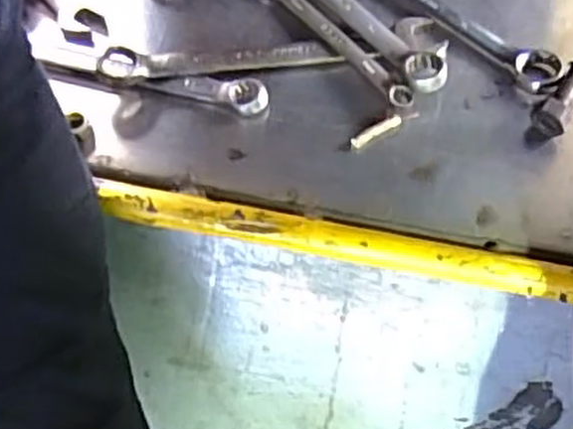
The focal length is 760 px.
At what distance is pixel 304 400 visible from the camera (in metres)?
0.39

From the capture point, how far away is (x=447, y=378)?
373 millimetres

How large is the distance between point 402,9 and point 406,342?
6.78 inches

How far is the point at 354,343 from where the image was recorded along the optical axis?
37.7 centimetres

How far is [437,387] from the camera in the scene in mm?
376

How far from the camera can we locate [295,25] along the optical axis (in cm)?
39.2

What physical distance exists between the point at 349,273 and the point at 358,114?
3.05 inches

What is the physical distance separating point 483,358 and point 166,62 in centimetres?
21.2

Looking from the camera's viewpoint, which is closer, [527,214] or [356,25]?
[527,214]

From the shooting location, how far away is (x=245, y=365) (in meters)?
0.39

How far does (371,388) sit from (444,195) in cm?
10.8

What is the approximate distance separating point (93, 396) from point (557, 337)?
210mm

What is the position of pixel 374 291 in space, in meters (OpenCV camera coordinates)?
(0.043, 0.037, 0.365)

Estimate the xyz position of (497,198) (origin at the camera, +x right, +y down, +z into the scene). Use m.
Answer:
(0.098, -0.008, 0.343)

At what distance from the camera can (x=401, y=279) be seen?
1.179ft

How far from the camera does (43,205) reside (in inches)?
12.19

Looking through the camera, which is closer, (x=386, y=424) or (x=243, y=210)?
(x=243, y=210)

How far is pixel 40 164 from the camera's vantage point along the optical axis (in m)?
0.31

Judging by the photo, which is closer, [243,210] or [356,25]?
[243,210]

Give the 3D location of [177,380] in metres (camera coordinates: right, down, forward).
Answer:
(-0.054, 0.085, 0.400)

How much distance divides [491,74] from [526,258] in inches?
4.10
